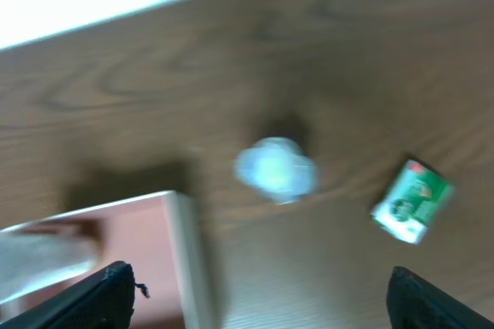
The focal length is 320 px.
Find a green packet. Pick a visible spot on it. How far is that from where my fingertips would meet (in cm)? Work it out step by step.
Where the fingertips would meet: pixel (256, 290), depth ≈ 9.5 cm
Green packet: pixel (419, 193), depth ≈ 37.8 cm
Ahead = object depth − fingertip depth = 37.8 − 9.5 = 28.3 cm
Right of the fingertips ≈ 19.5 cm
Down from the fingertips ≈ -1.2 cm
Total distance = √(ahead² + right² + down²) = √(28.3² + 19.5² + (-1.2)²) = 34.4 cm
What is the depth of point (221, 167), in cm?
43.0
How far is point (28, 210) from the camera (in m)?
0.44
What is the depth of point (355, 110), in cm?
42.9
